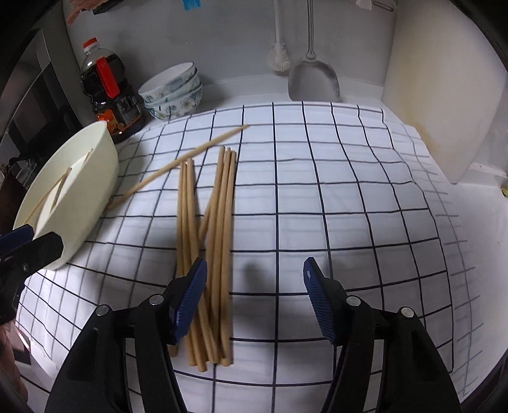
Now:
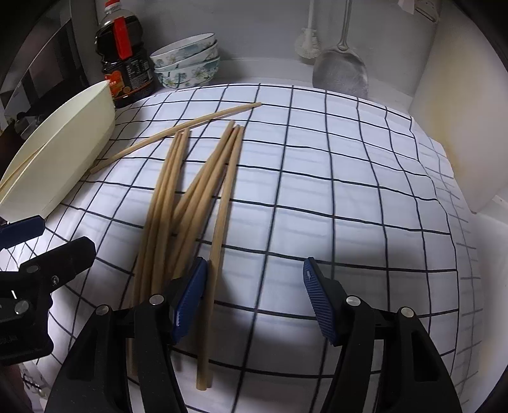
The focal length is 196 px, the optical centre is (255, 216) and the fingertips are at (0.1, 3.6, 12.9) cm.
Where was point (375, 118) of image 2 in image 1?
[349, 119]
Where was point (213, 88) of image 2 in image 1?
[203, 116]
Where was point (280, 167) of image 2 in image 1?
[274, 181]
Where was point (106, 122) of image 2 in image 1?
[112, 160]
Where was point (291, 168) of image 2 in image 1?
[283, 180]
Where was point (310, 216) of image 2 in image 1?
[304, 217]
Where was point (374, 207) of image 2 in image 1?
[356, 199]
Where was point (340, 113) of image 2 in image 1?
[318, 121]
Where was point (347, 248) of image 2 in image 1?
[338, 236]
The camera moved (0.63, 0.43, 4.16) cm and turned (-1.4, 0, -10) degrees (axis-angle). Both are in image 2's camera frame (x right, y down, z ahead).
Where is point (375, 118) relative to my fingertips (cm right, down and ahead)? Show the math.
In image 1: (349, 119)
Lens distortion: too large to triangulate
Depth by eye ~ 20.9 cm
Right of the camera ~ 16.7 cm
Down from the camera ~ -13.6 cm
From the fingertips = (right, down, depth) - fingertips = (16.7, -13.6, 20.9) - (0.1, 3.6, 12.9) = (16.6, -17.2, 8.0) cm
If I closed now, would that point be between the fingertips? no
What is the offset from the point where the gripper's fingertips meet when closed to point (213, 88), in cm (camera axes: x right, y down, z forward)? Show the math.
In image 1: (203, 116)
Lens distortion: too large to triangulate
Depth by eye ~ 24.0 cm
Right of the camera ~ -6.2 cm
Down from the camera ~ -19.0 cm
From the fingertips = (right, down, depth) - fingertips = (-6.2, -19.0, 24.0) - (0.1, 3.6, 12.9) = (-6.3, -22.6, 11.1) cm
If I closed now, would that point be between the fingertips? no
